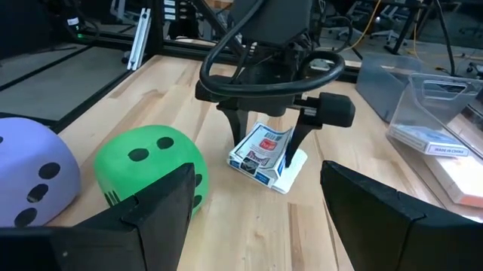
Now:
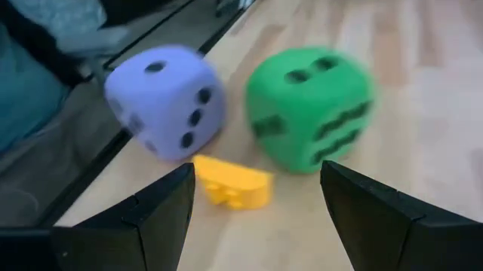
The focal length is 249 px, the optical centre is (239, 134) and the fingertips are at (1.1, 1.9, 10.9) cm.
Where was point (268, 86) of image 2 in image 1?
[108, 165]
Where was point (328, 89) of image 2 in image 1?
[160, 167]
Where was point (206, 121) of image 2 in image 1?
[54, 195]
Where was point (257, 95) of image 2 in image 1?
[101, 172]
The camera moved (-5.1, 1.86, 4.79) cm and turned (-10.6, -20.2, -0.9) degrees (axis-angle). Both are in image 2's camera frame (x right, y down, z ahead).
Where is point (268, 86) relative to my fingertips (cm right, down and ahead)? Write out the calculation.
Same point in image 1: (108, 165)
Lens distortion: small
With the camera's turn undone = (108, 165) rotated by (10.6, 20.2, 0.9) degrees = (206, 116)
Parallax in x = 206 - 268 = -62 px
Pixels from centre = 206 - 239 = -33 px
Depth = (focal length · move right - pixels from centre · move ahead) / parallax = (249 · (-5.1) - (-33) · 4.79) / (-62) = (-1269.9 - (-158.07)) / (-62) = -1111.83 / (-62) = 17.9 cm
Right of the camera = (x - centre x) · depth / focal length = (268 - 239) · 17.9 / 249 = 2.1 cm
Down from the camera = (y - centre y) · depth / focal length = (86 - 134) · 17.9 / 249 = -3.5 cm
Offset = (right, down, depth) - fingertips = (2.1, -3.5, 17.9) - (1.1, 1.9, 10.9) = (1.0, -5.4, 7.0) cm
Would closing now pinch that exact spot? no
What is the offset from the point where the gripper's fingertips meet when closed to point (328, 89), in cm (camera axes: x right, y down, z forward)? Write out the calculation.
Same point in image 1: (160, 167)
Lens distortion: small
With the camera's turn undone = (160, 167) rotated by (10.6, 20.2, 0.9) degrees = (251, 119)
Parallax in x = 251 - 328 = -77 px
Pixels from centre = 251 - 239 = 12 px
Depth = (focal length · move right - pixels from centre · move ahead) / parallax = (249 · (-5.1) - 12 · 4.79) / (-77) = (-1269.9 - 57.48) / (-77) = -1327.38 / (-77) = 17.2 cm
Right of the camera = (x - centre x) · depth / focal length = (328 - 239) · 17.2 / 249 = 6.1 cm
Down from the camera = (y - centre y) · depth / focal length = (89 - 134) · 17.2 / 249 = -3.1 cm
Offset = (right, down, depth) - fingertips = (6.1, -3.1, 17.2) - (1.1, 1.9, 10.9) = (5.0, -5.0, 6.3) cm
Would closing now pinch that exact spot? no
